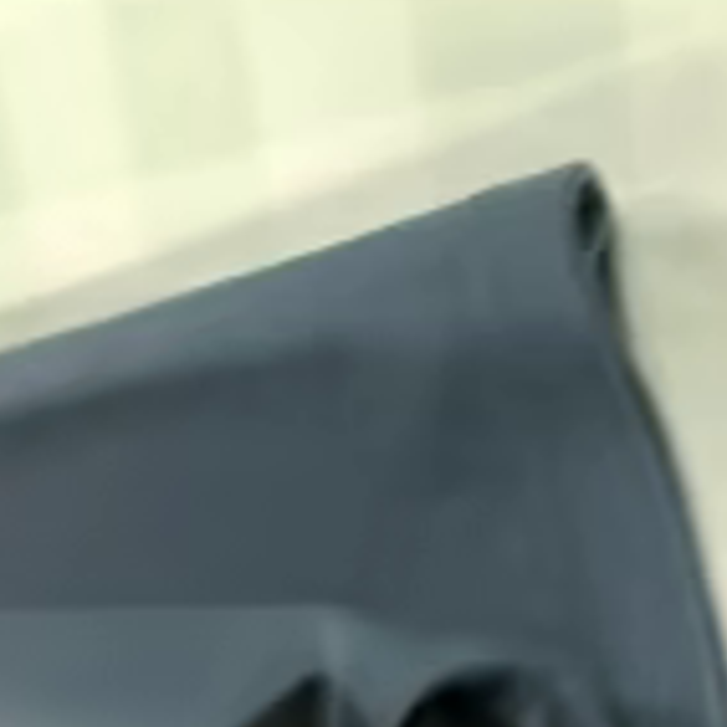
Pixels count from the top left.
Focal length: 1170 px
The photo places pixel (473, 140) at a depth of 0.209 meters.
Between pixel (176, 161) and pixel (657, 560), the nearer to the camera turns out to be pixel (657, 560).
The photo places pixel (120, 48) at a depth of 0.259 meters.
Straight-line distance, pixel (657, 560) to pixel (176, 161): 0.132 meters.
